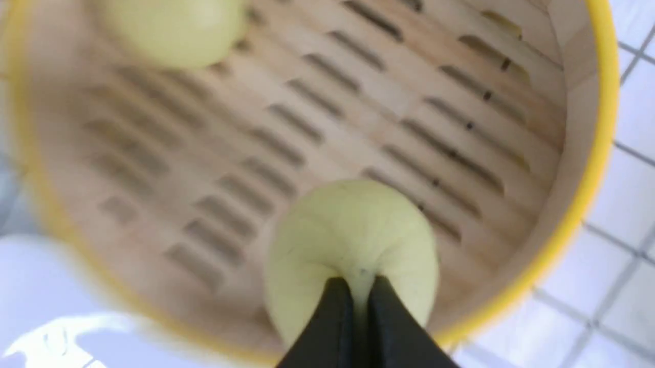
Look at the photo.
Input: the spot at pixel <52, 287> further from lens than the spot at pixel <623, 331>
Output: Yes.
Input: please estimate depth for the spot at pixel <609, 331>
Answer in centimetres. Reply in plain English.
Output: The camera is 19.4 cm from the spot at pixel <609, 331>.
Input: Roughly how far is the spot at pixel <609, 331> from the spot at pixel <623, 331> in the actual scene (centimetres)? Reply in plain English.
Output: 0.6 cm
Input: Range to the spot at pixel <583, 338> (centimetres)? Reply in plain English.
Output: 19.6 cm from the camera.
